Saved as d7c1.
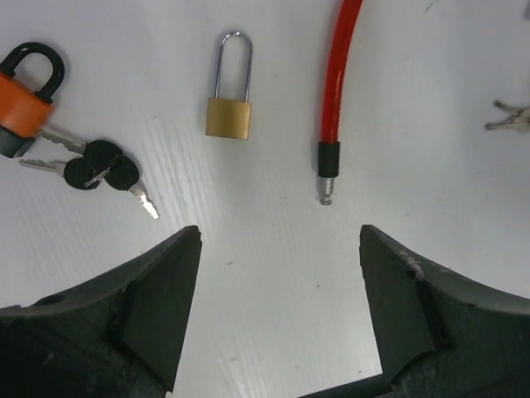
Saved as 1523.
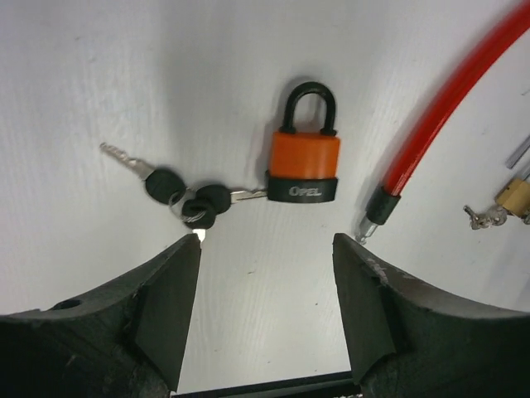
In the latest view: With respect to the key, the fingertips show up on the right side of the frame.
